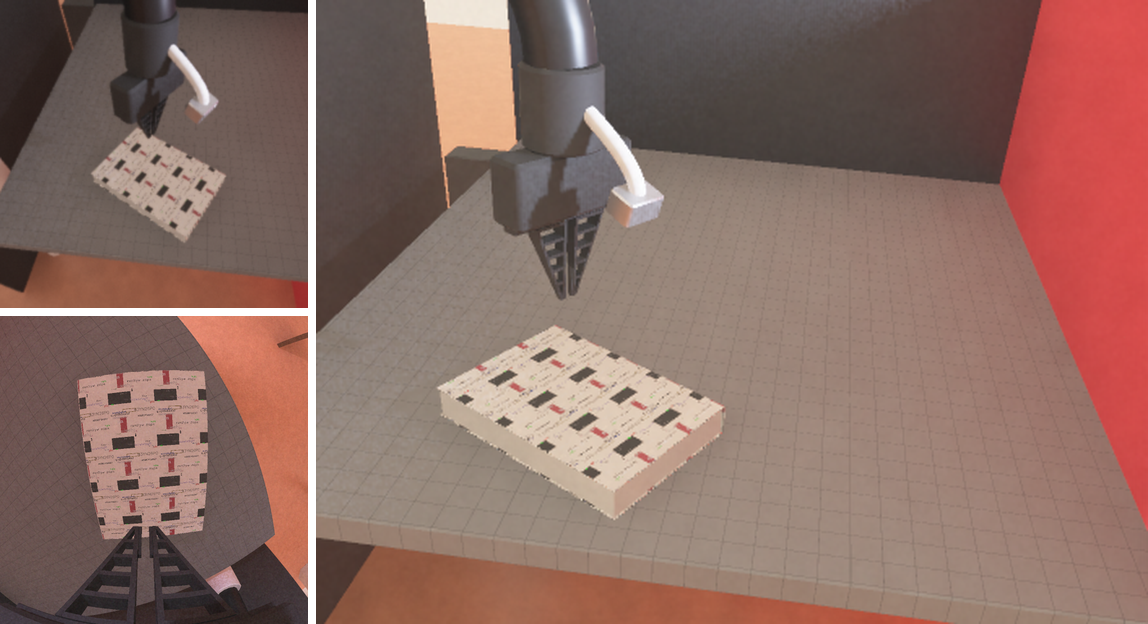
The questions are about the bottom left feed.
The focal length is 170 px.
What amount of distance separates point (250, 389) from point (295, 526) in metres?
1.409

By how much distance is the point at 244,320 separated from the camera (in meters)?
0.689

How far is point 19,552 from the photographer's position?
0.292 m

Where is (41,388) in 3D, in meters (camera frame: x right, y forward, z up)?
(-0.173, 0.201, 0.127)

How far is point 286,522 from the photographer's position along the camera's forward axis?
1205 mm

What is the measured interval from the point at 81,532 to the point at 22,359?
1.085 ft

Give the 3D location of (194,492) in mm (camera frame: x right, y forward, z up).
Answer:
(57, 236, -32)

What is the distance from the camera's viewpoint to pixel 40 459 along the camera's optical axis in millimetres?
235

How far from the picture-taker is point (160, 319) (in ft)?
0.609

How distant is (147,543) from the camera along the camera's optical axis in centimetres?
29.9

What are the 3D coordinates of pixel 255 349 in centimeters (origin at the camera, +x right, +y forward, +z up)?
(65.8, 75.9, 75.9)

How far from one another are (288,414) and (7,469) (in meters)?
1.455

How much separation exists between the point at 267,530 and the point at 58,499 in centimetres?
45.0

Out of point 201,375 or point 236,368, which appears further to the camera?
point 236,368

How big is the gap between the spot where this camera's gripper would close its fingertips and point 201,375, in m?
0.189

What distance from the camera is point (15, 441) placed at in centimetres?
22.0

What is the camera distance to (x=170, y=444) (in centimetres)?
21.3

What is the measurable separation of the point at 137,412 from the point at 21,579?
569 mm

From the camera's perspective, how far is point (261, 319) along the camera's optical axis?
0.681 m

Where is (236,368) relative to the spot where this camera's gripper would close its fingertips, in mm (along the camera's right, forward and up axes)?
(499, 668, 641)

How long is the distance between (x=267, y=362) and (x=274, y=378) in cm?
11.2
